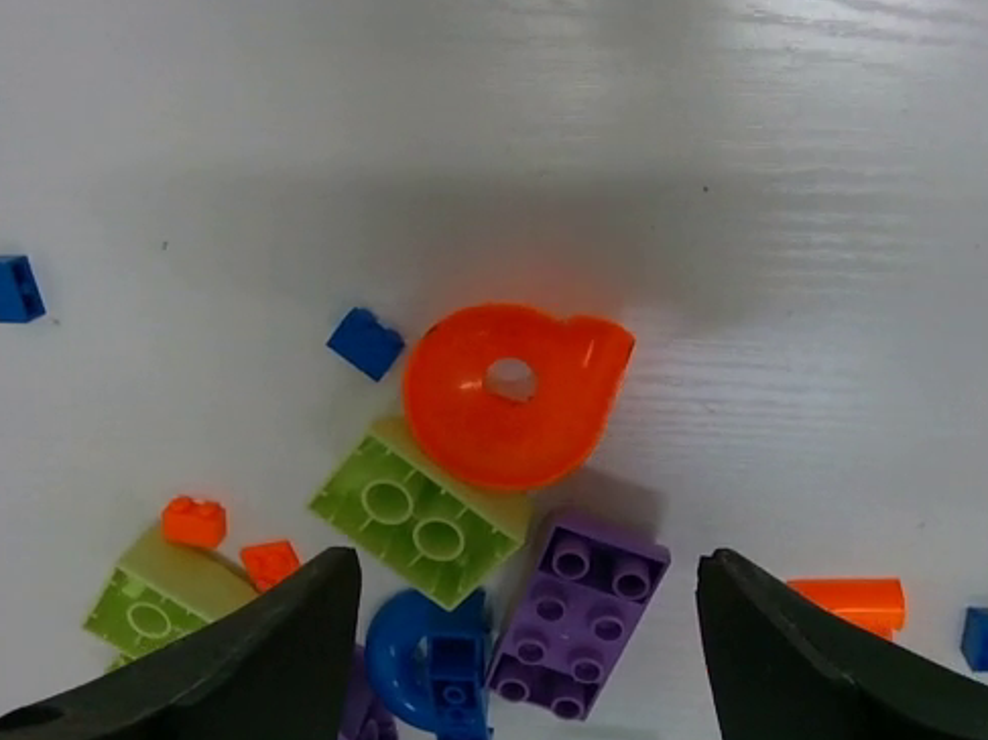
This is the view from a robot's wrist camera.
Looking from the gripper camera, is the purple brick at (580, 610) or the small blue brick at (9, 287) the one farther from the fingertips?
the small blue brick

The lime green brick at (421, 519) left of the jaws?
yes

Tell me whether the small blue brick at (9, 287) needs to go down or up in the image to reach the lime green brick at (421, 519).
down

